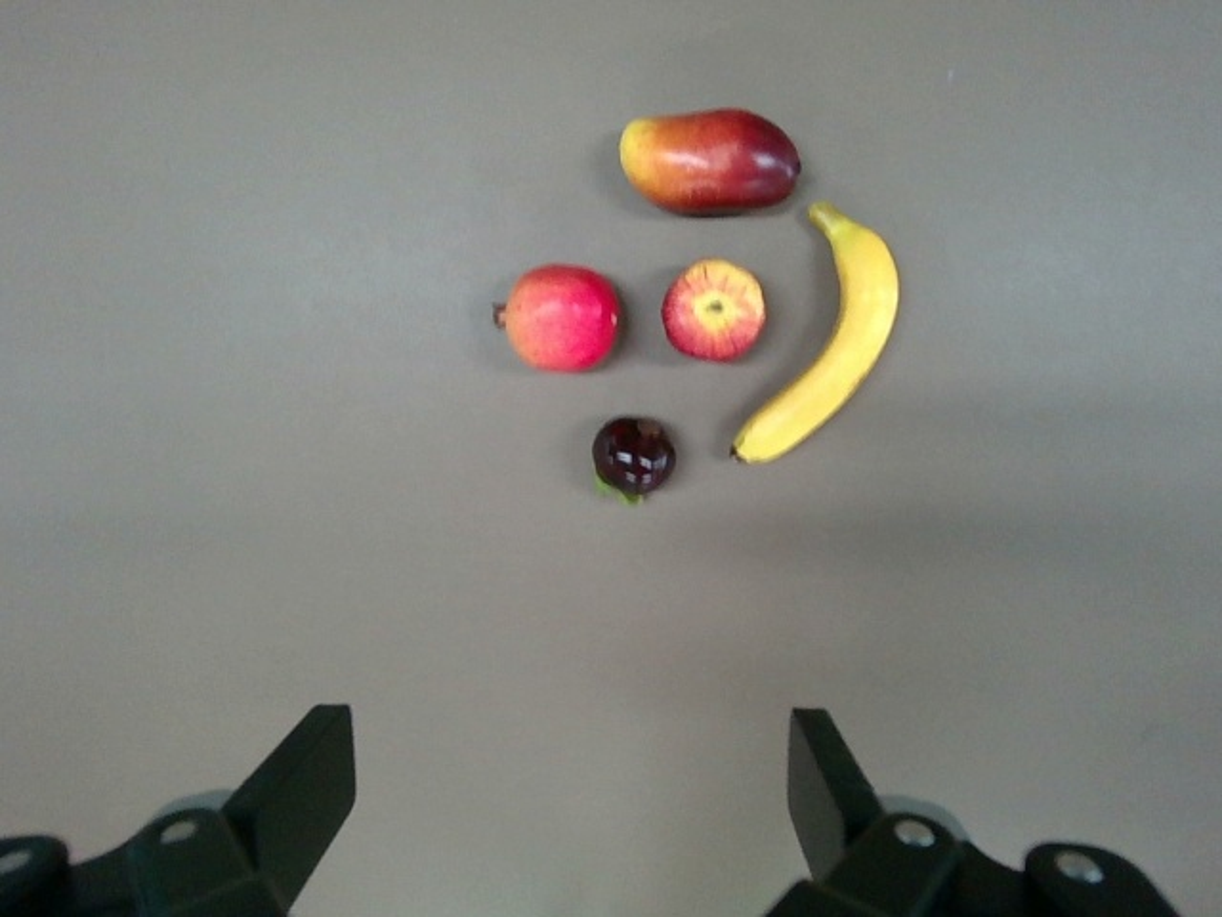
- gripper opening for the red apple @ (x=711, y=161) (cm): 6.4
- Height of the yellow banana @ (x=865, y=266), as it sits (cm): 3.9
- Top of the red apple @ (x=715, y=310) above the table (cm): 6.4
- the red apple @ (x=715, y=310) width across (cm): 6.9
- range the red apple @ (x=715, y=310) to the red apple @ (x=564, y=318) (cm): 10.0
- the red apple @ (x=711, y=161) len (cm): 11.4
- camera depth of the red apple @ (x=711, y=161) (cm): 48.3
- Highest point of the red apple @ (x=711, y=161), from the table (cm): 5.6
